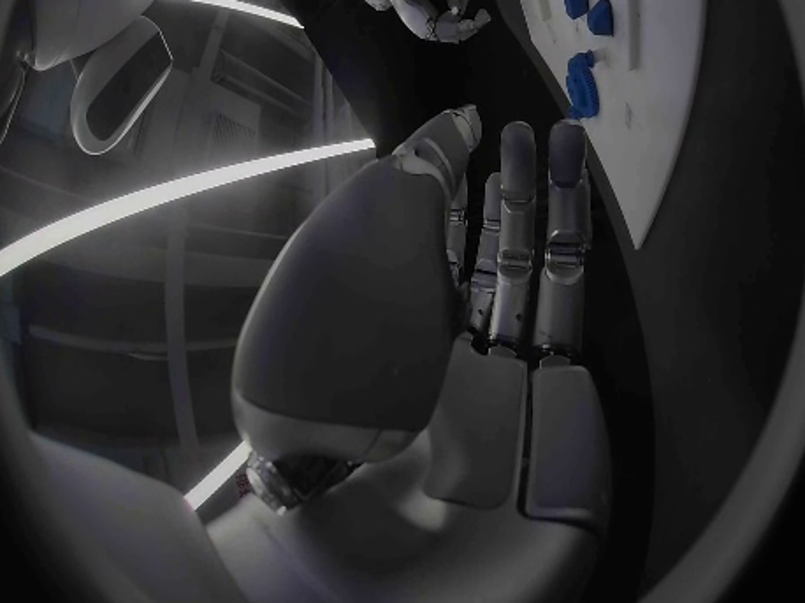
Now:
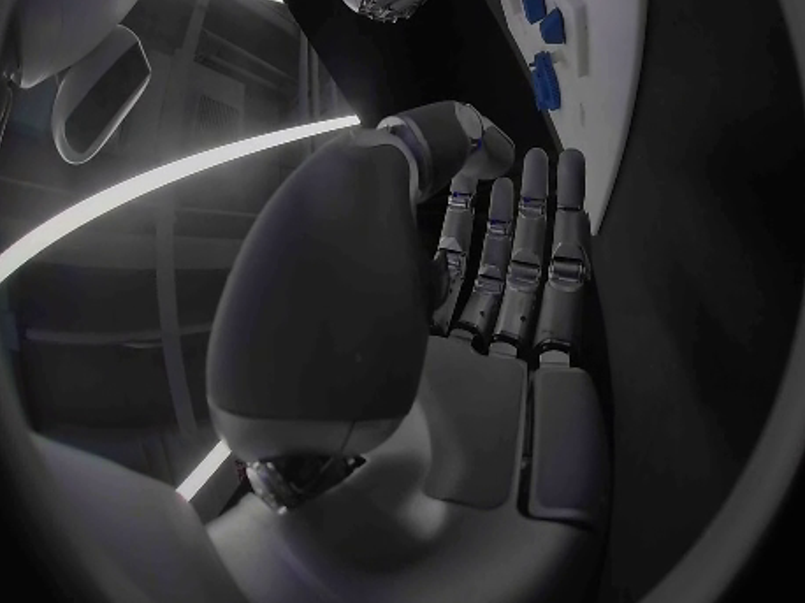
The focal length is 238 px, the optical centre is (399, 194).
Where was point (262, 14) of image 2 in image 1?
[279, 39]
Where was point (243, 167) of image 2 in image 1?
[257, 188]
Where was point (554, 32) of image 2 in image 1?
[602, 24]
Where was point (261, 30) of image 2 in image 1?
[277, 53]
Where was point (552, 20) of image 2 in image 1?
[599, 11]
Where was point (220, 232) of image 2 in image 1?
[232, 251]
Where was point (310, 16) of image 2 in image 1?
[326, 39]
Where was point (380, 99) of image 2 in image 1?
[396, 122]
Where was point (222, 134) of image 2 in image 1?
[237, 153]
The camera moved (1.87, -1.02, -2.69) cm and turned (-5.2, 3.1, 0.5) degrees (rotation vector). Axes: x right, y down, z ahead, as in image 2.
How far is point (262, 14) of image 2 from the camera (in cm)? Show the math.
Match in image 1: (279, 39)
Lens distortion: too large to triangulate
Depth by eye ≈ 216.3 cm
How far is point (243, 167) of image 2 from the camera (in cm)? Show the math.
Match in image 1: (257, 188)
Lens distortion: too large to triangulate
Depth by eye ≈ 189.1 cm
